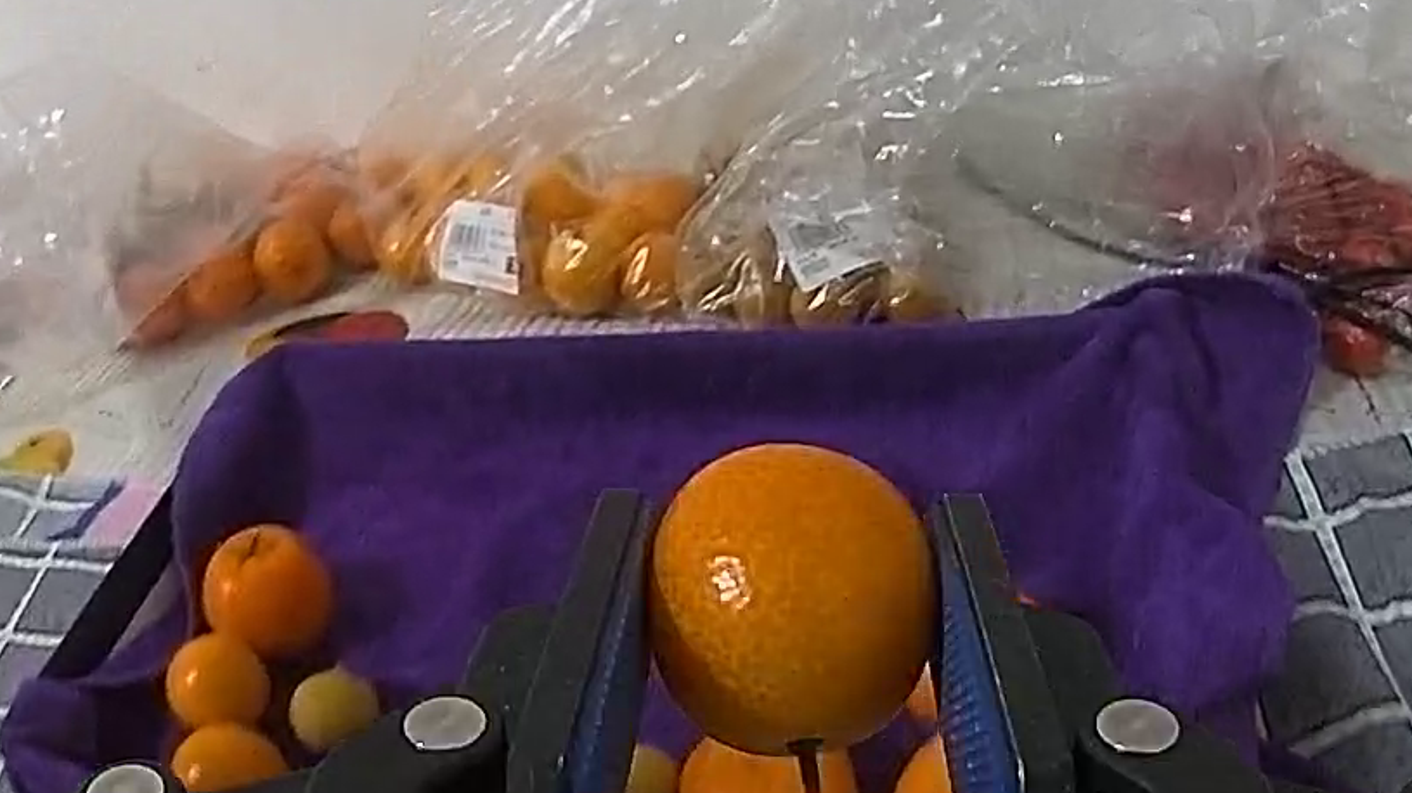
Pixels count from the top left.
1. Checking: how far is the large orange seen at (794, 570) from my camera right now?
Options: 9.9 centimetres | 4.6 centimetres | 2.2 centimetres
9.9 centimetres
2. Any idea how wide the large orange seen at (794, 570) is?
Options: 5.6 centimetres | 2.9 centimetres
2.9 centimetres
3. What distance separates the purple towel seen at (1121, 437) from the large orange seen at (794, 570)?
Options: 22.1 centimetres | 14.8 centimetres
22.1 centimetres
